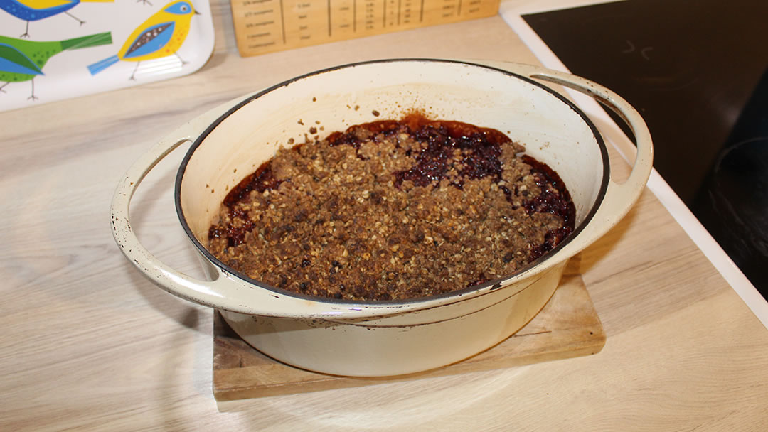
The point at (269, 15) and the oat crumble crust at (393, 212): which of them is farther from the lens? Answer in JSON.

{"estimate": "point at (269, 15)"}

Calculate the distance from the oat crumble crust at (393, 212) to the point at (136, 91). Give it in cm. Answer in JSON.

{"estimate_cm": 31.7}

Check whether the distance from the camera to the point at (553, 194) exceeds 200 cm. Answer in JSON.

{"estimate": false}

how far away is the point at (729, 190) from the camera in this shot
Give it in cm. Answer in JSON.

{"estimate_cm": 77.9}

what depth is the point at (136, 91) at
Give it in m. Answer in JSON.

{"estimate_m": 0.894}

